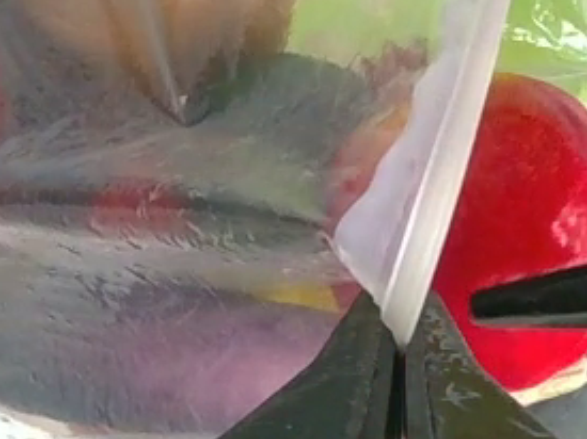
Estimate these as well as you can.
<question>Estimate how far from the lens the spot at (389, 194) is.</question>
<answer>The spot at (389, 194) sits 12.5 cm from the camera.</answer>
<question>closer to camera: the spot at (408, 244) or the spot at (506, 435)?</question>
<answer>Between the spot at (506, 435) and the spot at (408, 244), the nearer to the camera turns out to be the spot at (506, 435).</answer>
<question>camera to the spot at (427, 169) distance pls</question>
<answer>Seen from the camera, the spot at (427, 169) lies at a depth of 11.9 cm.</answer>
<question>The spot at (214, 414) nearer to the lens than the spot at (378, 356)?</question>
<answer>no</answer>
